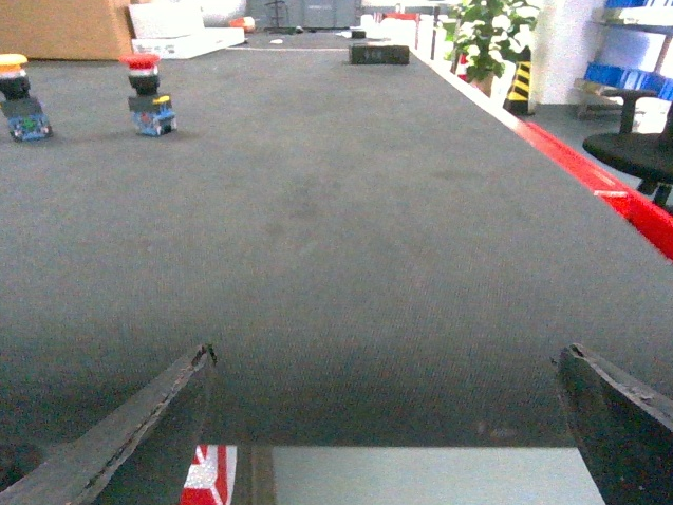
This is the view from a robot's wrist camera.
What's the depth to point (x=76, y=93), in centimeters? The camera is 69.7 centimeters from point (x=76, y=93).
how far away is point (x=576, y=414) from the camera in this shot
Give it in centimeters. That's 9.1 centimeters.
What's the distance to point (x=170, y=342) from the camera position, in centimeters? It's roughly 19.9 centimeters from the lens.
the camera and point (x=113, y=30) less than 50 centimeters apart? No
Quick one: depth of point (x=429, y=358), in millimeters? Roughly 201 millimeters from the viewpoint.
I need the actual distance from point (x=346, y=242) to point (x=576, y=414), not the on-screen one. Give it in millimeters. roughly 186 millimeters
